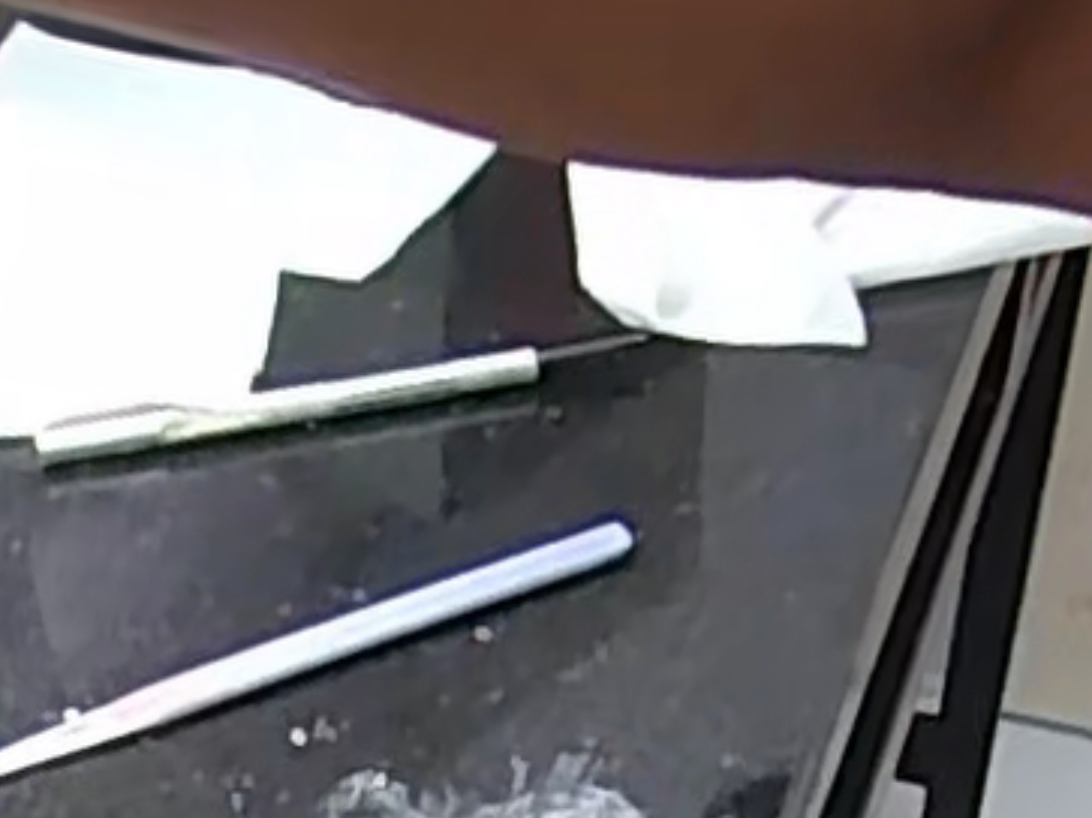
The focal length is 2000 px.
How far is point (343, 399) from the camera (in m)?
0.46
